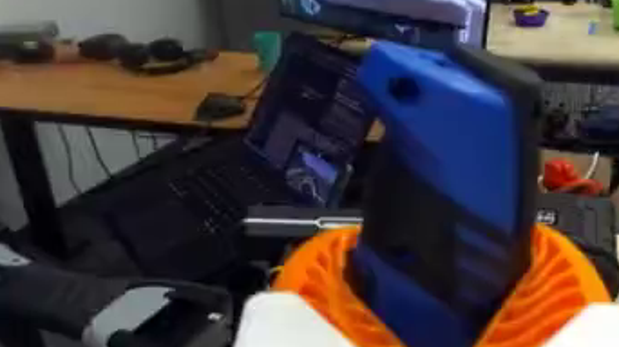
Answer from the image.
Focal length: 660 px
Checking the point at column 47, row 172 against the point at column 551, row 165, the farther from the camera turns out to be the point at column 47, row 172.
The camera sees the point at column 123, row 342 at a depth of 39.1 centimeters.
The point at column 583, row 226 appears at a camera distance of 73.9 centimeters.
The camera is separated from the point at column 176, row 266 by 86.0 centimeters.
Of the point at column 199, row 266 and the point at column 299, row 129, the one in front from the camera's view is the point at column 199, row 266.
Going straight from the point at column 47, row 172 to the point at column 299, row 129 covers 200.0 centimeters.
